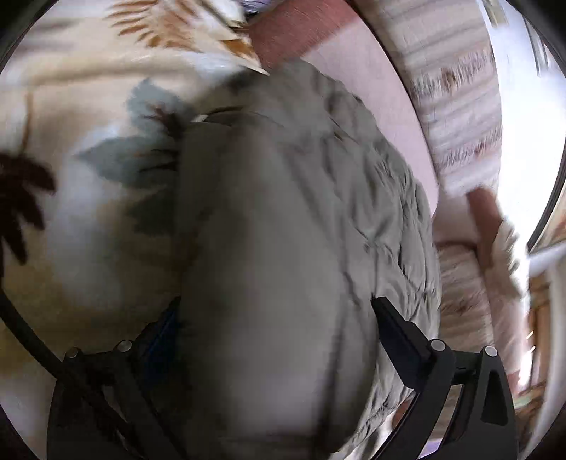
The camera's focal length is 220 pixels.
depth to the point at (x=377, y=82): 30 cm
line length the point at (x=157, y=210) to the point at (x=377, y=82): 41 cm
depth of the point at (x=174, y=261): 11 cm
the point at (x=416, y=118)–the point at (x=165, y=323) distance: 58 cm
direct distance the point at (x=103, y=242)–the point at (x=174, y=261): 4 cm
